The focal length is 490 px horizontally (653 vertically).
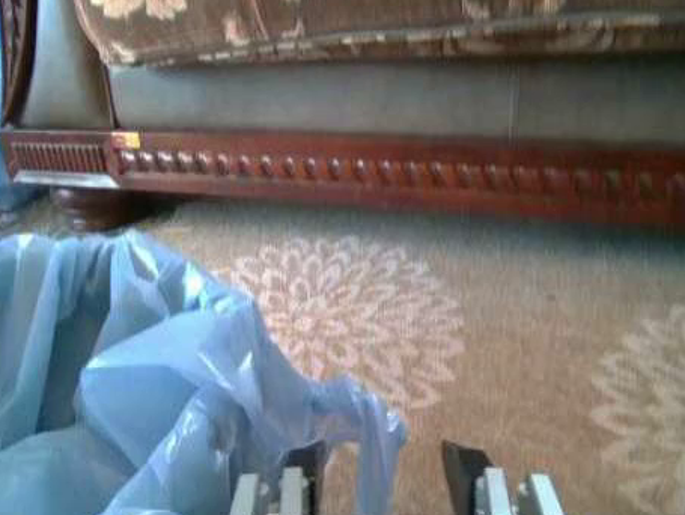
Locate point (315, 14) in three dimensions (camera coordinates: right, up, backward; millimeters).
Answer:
(-34, 229, -635)

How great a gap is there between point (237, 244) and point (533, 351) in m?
0.532

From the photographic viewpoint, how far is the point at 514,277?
0.740 metres

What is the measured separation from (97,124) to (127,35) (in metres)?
0.216

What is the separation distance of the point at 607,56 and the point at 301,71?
0.416m

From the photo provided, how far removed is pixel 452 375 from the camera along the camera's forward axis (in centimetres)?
58.9

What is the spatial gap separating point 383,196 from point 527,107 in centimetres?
22.5

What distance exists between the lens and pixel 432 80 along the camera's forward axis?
0.695 metres

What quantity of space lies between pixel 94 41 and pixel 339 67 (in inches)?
14.76

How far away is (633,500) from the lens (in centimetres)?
43.5

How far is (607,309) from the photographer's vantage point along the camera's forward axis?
0.660 metres

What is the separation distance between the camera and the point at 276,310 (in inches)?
28.74

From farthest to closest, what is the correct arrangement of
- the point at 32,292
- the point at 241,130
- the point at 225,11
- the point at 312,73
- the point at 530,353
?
the point at 241,130, the point at 312,73, the point at 225,11, the point at 530,353, the point at 32,292

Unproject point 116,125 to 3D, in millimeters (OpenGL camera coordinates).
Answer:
(-401, 174, -891)

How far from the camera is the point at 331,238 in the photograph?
877mm

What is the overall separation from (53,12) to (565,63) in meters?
0.799

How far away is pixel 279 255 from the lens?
0.851m

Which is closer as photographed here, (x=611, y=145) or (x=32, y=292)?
(x=32, y=292)

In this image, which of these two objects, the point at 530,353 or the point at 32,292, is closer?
the point at 32,292

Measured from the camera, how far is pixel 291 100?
771 millimetres

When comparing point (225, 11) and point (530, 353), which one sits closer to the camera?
point (530, 353)

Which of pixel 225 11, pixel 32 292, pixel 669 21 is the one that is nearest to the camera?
pixel 32 292

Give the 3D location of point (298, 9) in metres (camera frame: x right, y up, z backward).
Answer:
(-0.055, 0.235, -0.639)
